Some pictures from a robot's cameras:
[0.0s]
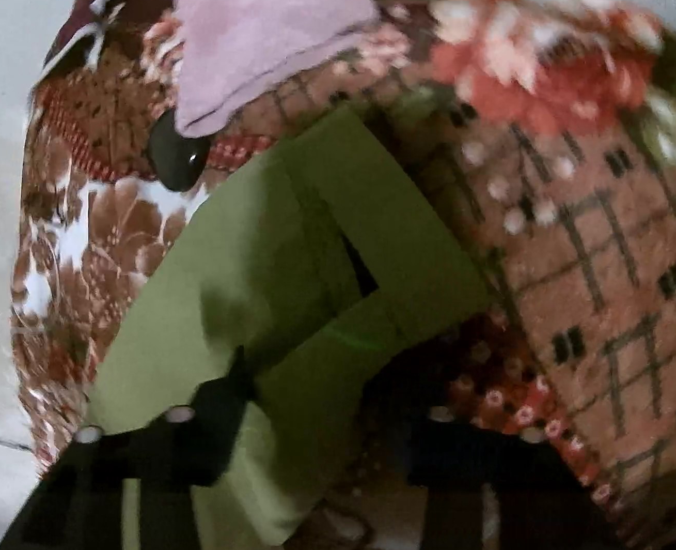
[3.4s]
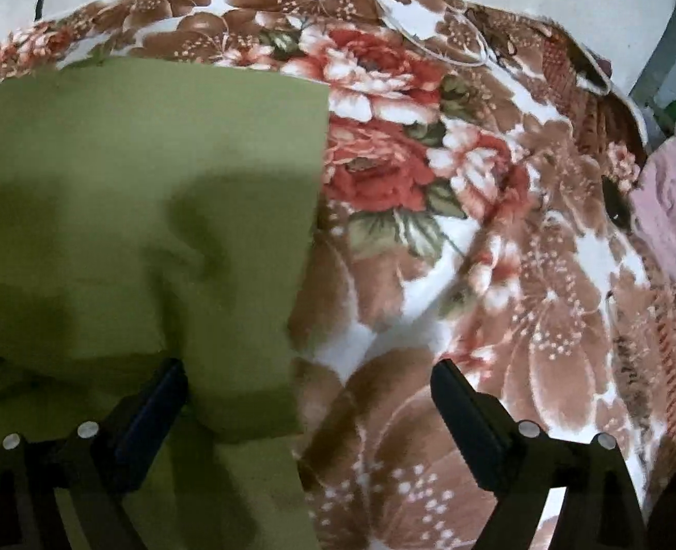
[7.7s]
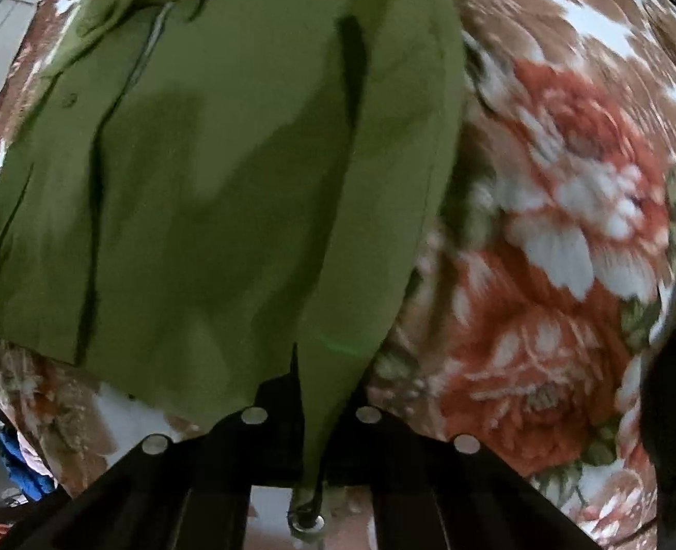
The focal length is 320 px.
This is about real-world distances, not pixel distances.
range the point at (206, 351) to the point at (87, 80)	39 cm
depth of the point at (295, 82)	19 cm
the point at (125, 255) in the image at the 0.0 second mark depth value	23 cm
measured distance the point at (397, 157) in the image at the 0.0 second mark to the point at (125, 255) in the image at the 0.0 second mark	23 cm
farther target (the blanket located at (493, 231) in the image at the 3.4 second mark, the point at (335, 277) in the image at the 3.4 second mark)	The blanket located at (493, 231) in the image at the 3.4 second mark
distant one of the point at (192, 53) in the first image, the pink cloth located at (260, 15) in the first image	The point at (192, 53) in the first image
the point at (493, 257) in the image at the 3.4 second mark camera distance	21 cm
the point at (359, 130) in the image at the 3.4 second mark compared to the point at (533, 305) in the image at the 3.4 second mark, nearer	The point at (533, 305) in the image at the 3.4 second mark
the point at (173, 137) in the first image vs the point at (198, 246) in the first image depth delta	7 cm
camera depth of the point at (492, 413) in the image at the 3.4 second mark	8 cm
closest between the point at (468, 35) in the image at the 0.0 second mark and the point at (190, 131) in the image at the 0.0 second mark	The point at (468, 35) in the image at the 0.0 second mark
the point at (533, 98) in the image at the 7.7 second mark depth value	16 cm
